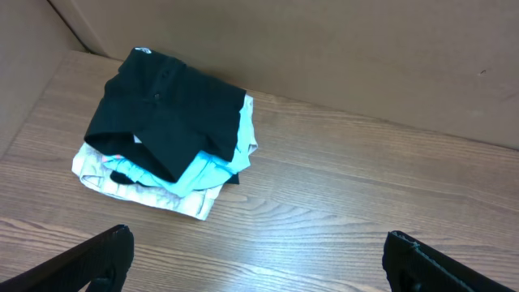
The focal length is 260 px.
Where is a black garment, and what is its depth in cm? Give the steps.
Location: (162, 113)
Edge pixels: (105, 91), (234, 146)
Size in the image = √((234 − 105)² + (146 − 91)²) = 140 px
Real size ≈ 20.6 cm
Distance from the camera = focal length × real size ÷ size in the image = 260 × 20.6 ÷ 140 = 38.3 cm
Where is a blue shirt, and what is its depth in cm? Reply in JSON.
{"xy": [207, 166], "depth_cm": 42.0}
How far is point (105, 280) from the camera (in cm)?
8.2
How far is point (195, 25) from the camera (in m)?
0.46
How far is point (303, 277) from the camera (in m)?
0.49
